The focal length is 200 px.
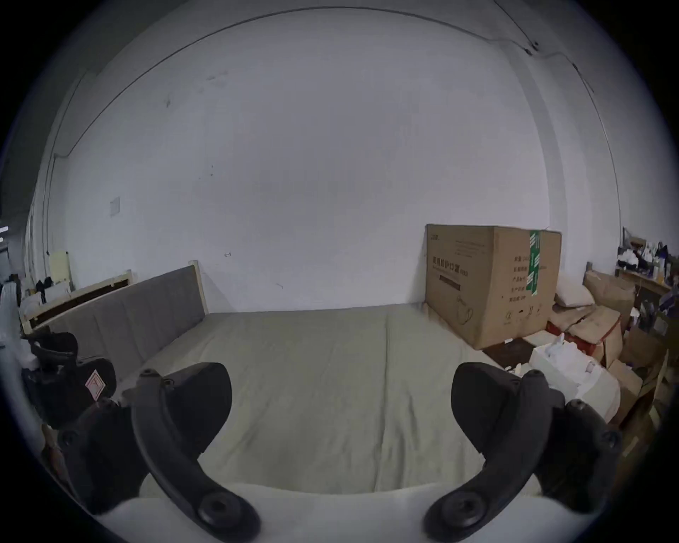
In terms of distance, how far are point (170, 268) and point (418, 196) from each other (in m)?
1.769

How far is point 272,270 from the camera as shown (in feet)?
3.872

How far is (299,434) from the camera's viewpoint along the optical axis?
394mm

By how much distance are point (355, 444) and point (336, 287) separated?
2.977 ft

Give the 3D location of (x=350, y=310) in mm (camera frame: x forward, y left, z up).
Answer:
(1172, -66, -230)

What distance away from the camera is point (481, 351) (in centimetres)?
63.9

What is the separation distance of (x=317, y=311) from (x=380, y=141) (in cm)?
109.4

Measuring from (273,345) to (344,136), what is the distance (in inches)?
46.76

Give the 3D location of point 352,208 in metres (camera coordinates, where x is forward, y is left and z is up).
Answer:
(1.116, -0.073, 0.363)

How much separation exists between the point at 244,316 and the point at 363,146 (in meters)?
1.263

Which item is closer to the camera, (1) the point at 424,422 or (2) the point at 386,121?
(1) the point at 424,422

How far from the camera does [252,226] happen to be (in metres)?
1.119

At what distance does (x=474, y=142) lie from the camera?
0.980 metres

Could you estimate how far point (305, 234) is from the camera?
3.748ft

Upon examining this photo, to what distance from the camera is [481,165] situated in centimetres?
102.5

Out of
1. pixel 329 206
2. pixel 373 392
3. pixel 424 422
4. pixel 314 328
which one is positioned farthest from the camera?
pixel 329 206

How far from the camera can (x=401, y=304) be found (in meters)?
1.215

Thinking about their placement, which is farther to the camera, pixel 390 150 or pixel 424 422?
pixel 390 150

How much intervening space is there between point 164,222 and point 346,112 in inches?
56.88

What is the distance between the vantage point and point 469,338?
0.719 meters

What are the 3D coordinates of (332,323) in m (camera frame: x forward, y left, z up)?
(1.028, 0.036, -0.268)

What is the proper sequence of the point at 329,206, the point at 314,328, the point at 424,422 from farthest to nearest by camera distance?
the point at 329,206 → the point at 314,328 → the point at 424,422
